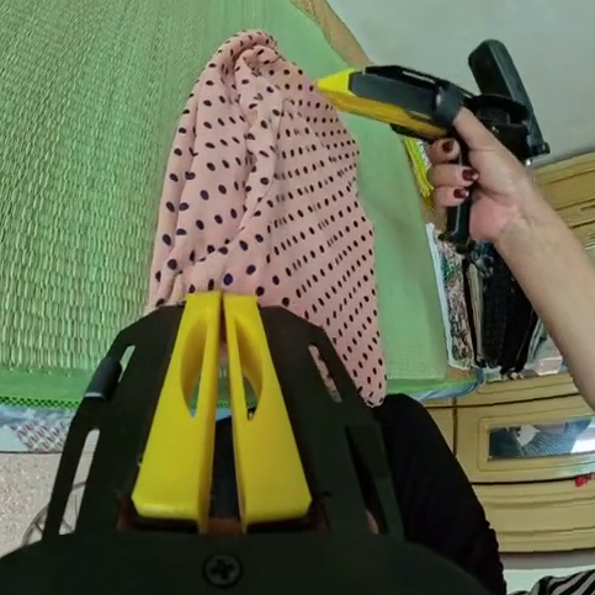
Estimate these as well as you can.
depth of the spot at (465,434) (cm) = 183.3
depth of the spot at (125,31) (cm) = 24.3
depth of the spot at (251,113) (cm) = 31.0
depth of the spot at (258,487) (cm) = 6.5
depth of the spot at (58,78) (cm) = 18.2
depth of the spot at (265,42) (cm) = 36.3
